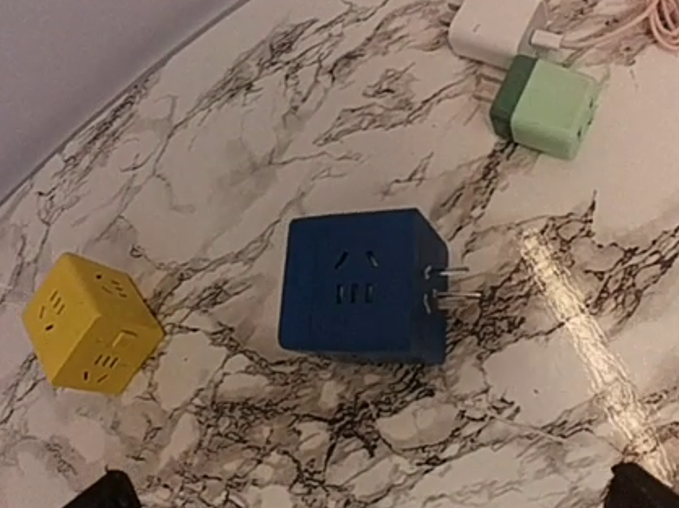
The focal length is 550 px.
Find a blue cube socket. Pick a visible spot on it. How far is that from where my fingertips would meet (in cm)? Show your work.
Where the fingertips would meet: pixel (372, 507), depth ~ 9.3 cm
Blue cube socket: pixel (363, 271), depth ~ 22.1 cm
Forward = object depth - fingertip depth = 22.1 - 9.3 = 12.8 cm
Right of the fingertips ~ -0.3 cm
Down from the fingertips ~ -3.3 cm
Total distance = sqrt(forward**2 + right**2 + down**2) = sqrt(12.8**2 + (-0.3)**2 + (-3.3)**2) = 13.2 cm
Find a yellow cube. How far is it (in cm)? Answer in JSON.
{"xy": [91, 328], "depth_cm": 27.4}
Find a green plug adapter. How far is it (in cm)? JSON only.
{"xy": [543, 109], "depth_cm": 25.2}
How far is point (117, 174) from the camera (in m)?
0.391
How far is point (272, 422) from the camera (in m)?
0.278
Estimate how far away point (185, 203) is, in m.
0.352
